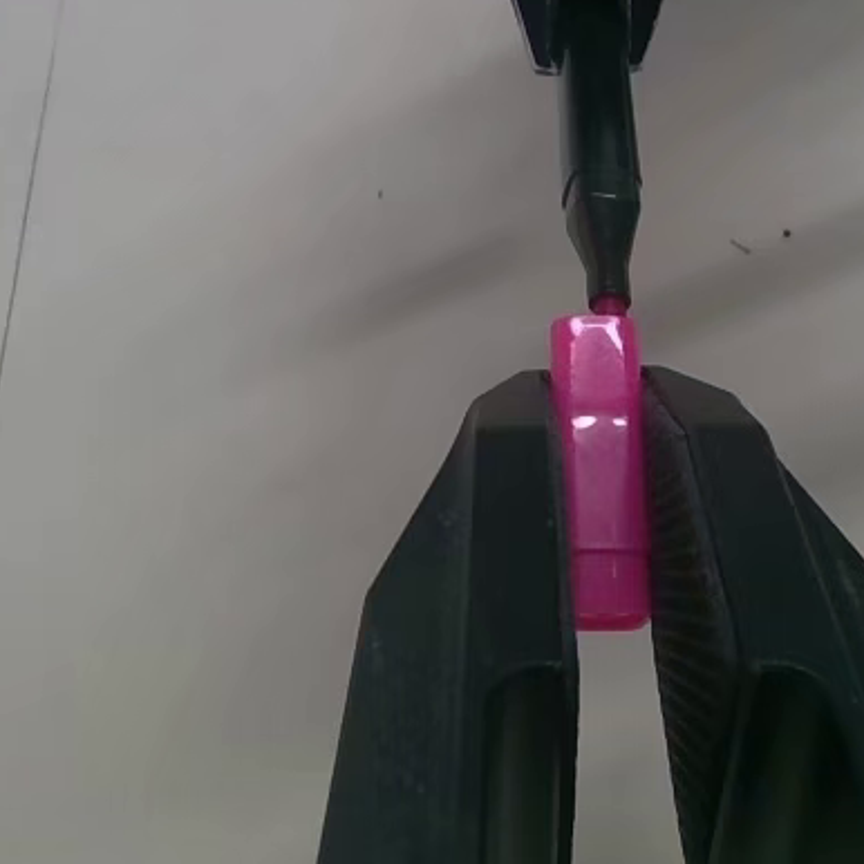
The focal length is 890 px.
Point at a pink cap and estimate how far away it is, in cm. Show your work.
Location: (594, 348)
Edge pixels: (592, 317), (608, 630)
Span in the image = sqrt((608 - 592)^2 + (630 - 317)^2) = 313 px
Physical span ≈ 3.3 cm
Distance from the camera = focal length * physical span / span in the image = 890 * 3.3 / 313 = 9.4 cm
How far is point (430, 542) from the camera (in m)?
0.07
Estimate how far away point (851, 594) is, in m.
0.06
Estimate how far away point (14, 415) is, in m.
0.28
